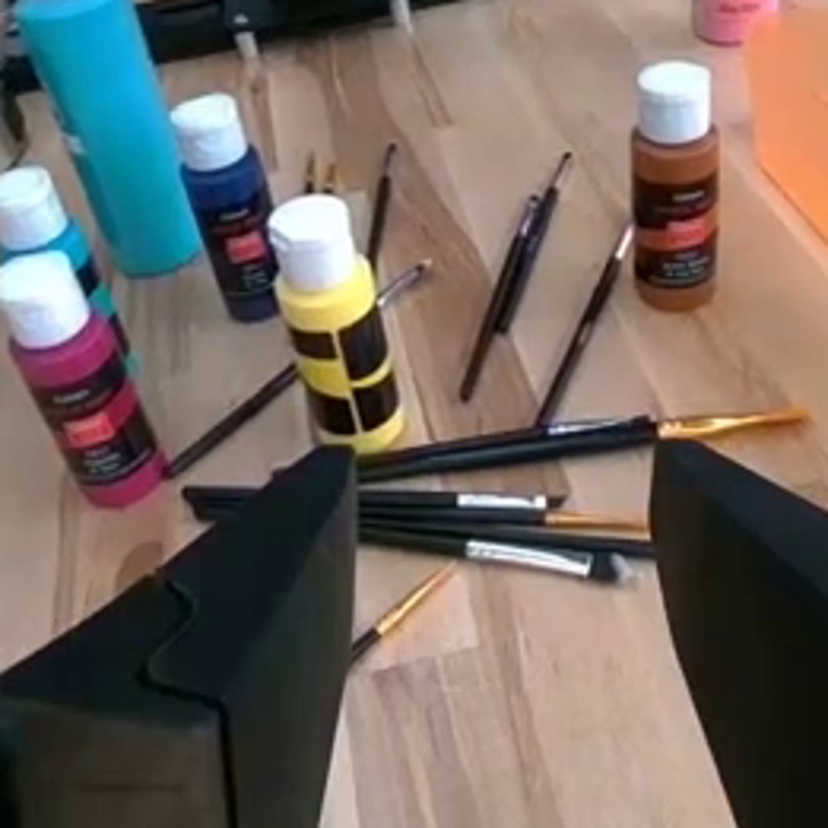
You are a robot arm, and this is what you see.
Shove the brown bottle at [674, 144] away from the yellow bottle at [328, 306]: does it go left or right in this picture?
Right
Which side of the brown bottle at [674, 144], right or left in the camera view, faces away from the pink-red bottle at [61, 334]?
Right
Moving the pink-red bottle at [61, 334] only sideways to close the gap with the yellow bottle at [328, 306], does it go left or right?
Right
